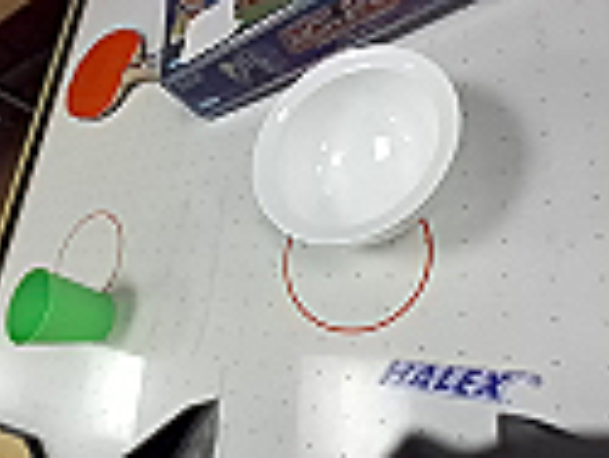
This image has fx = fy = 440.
(1) Point (499, 246) — depth, in centimetres? Answer in JSON.
Solution: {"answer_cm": 29}
(2) For this image, determine the depth of point (397, 241). Give it in centimetres. Answer in JSON.
Solution: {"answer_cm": 33}
(3) Say which is more distant from the camera: point (528, 401) or the green cup. Answer in JSON.
Solution: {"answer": "green cup"}
